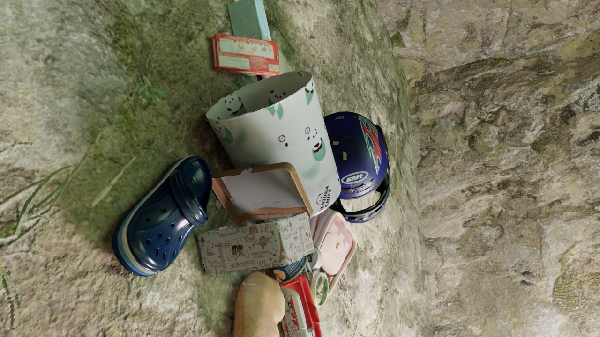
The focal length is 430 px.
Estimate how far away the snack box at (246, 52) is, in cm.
95.3
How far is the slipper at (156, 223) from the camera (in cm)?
67.2
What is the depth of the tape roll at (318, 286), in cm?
109.6
